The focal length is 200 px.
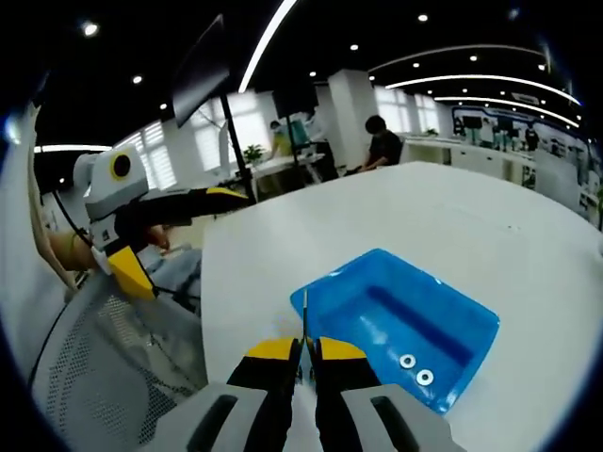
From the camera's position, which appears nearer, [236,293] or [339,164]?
[236,293]

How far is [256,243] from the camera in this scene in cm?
42.8

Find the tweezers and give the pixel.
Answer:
(304, 328)

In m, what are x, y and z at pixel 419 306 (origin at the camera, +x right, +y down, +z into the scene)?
(0.122, 0.069, 0.176)

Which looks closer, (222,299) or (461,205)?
(222,299)

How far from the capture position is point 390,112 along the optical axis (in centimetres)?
416.8

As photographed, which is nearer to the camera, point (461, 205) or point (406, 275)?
point (406, 275)

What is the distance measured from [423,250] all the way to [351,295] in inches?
6.27

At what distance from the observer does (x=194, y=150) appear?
3.322m

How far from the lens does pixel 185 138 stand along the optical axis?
10.345ft

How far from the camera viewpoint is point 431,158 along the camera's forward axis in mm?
2840

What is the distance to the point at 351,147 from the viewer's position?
371.5 centimetres

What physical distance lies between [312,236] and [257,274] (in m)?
0.139

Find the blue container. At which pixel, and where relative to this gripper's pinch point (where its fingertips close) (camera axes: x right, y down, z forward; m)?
(396, 319), offset (0.096, 0.023, 0.062)

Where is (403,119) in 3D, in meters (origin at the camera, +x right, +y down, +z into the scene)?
(2.827, -3.468, 4.333)

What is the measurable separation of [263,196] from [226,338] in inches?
106.03

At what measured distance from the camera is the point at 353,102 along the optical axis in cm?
305.3

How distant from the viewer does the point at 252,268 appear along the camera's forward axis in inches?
13.44

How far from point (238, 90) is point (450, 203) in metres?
4.510
